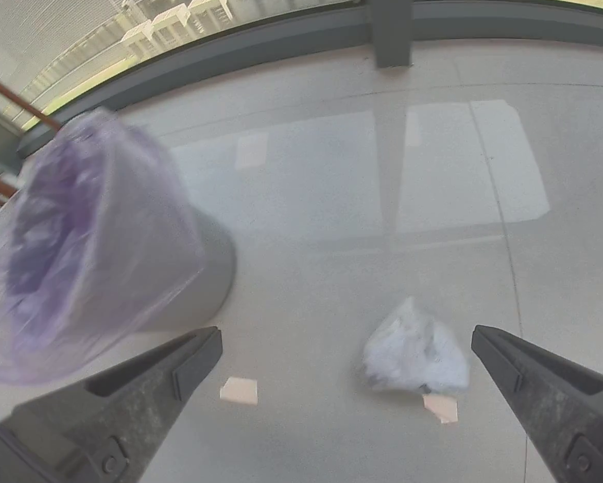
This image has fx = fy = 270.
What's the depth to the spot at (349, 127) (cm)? ~39.6 cm.
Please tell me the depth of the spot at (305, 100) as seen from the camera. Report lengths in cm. ~43.4 cm.
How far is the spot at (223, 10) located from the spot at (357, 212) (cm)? ~52.3 cm.
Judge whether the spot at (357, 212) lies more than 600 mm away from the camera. No.
